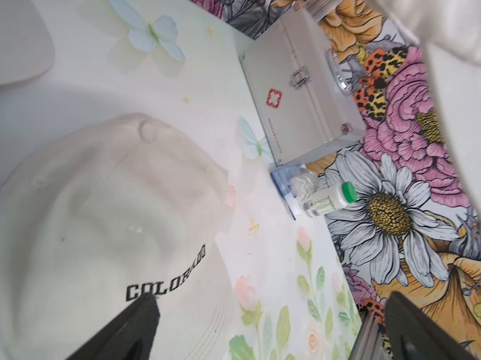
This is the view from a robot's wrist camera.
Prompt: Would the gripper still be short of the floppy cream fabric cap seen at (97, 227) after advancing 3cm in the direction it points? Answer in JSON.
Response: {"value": true}

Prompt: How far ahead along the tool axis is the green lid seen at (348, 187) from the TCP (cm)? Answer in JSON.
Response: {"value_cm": 34.1}

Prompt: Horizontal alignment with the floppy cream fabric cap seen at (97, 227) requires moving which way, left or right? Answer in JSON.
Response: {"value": "left"}

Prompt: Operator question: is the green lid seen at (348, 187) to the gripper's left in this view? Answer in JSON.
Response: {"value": false}

